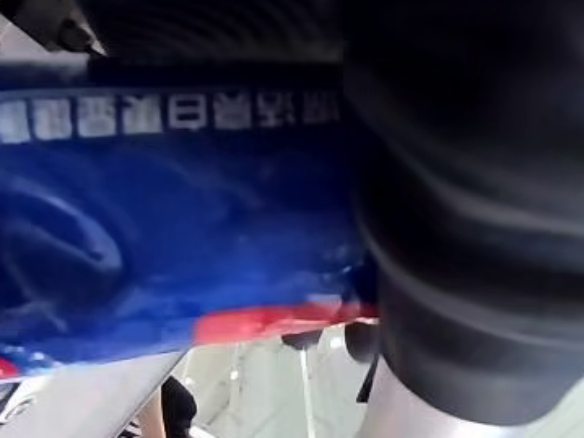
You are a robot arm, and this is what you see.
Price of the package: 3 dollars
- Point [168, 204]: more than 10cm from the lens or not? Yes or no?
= No.
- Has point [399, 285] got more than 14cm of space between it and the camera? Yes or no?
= No.
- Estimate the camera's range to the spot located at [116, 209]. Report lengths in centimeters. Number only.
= 7.1
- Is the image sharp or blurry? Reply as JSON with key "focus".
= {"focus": "blurry"}
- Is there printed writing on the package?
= Yes, there is.
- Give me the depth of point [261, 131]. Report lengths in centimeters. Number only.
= 7.4
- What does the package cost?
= 3 dollars
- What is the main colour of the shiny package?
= The package is mainly blue.
